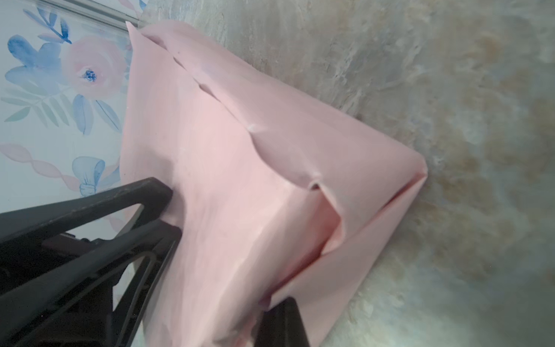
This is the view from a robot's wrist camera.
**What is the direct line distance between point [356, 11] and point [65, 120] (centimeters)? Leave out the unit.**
67.8

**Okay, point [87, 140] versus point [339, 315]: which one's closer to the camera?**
point [339, 315]

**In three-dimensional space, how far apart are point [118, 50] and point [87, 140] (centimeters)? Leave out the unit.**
22.8

